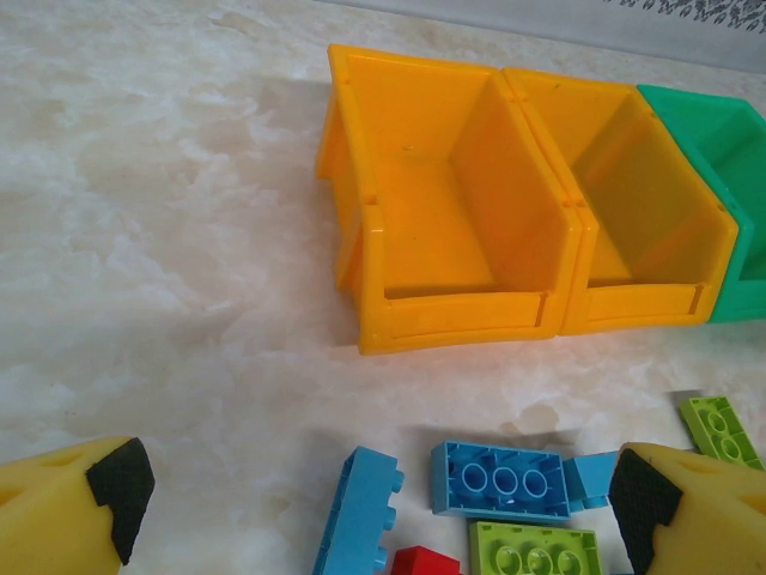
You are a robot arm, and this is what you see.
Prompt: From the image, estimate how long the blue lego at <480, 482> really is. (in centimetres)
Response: ~6.7 centimetres

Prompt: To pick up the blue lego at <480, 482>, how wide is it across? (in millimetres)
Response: ~34 millimetres

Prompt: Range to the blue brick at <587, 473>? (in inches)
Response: ~9.0 inches

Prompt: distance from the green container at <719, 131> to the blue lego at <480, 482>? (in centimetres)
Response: ~38.5 centimetres

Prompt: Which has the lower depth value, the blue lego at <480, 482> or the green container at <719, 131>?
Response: the blue lego

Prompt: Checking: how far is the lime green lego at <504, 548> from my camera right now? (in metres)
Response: ~0.219 metres

